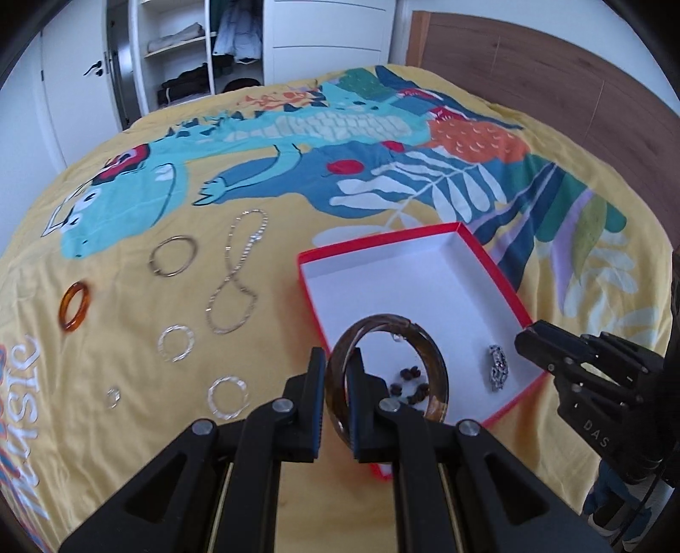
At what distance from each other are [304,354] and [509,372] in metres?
0.21

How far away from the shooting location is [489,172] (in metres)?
0.42

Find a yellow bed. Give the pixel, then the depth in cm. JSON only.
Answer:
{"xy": [128, 383], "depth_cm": 18.9}

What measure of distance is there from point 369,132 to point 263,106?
15.19 inches

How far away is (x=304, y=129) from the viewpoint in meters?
0.51

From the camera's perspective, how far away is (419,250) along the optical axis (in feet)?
0.99

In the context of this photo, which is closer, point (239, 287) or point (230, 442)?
point (230, 442)

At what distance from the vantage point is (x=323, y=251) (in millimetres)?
250

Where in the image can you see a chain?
(233, 271)

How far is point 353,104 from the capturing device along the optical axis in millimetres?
681

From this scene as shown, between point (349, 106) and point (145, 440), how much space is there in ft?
2.87

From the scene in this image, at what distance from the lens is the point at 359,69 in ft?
2.45

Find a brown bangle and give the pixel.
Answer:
(438, 374)

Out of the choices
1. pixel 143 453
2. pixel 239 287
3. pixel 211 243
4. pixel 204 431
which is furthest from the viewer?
pixel 211 243

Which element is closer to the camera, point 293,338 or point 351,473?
point 351,473

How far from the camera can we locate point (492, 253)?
31.4 centimetres

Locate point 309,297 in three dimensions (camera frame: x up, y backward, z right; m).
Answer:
(-0.009, -0.220, -0.023)

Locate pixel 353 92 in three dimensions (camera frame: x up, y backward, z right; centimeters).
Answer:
(68.6, -73.9, 6.0)

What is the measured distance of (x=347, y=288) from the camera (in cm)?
26.8

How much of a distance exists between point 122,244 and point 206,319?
215mm
